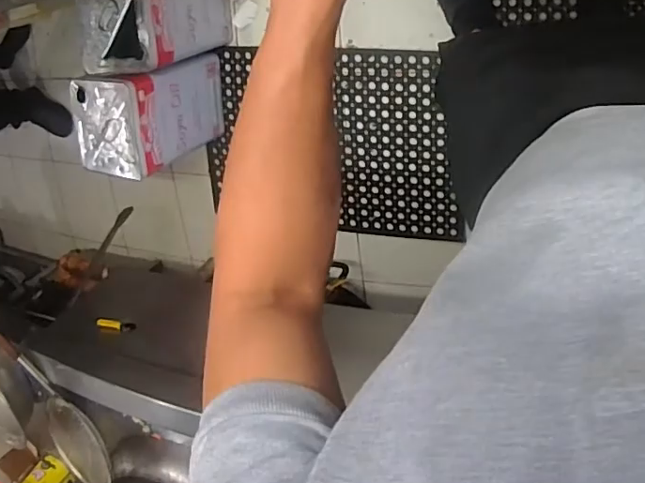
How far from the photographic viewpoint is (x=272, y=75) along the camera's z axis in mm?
371

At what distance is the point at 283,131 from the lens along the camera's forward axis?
1.208 feet

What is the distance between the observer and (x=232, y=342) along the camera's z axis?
1.138 feet

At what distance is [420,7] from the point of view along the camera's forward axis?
47.21 inches

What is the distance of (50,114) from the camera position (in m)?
1.79

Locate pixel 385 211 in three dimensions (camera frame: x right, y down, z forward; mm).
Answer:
(79, -38, 722)

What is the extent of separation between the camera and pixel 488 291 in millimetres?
288

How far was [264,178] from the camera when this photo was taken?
0.37 m

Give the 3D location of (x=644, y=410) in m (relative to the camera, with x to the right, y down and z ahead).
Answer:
(0.112, 0.068, 0.183)

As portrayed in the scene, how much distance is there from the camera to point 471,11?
3.757ft

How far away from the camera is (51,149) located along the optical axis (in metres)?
1.91
